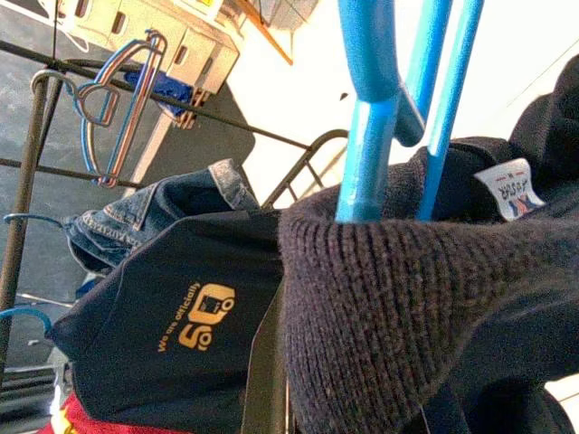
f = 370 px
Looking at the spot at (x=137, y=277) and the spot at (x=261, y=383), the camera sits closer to the spot at (x=261, y=383).
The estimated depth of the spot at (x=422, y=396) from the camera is 6 cm.
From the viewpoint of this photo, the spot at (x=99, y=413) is 51 cm away.
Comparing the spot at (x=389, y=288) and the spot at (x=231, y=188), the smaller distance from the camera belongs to the spot at (x=389, y=288).
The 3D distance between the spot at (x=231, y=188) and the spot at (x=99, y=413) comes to 36 cm.
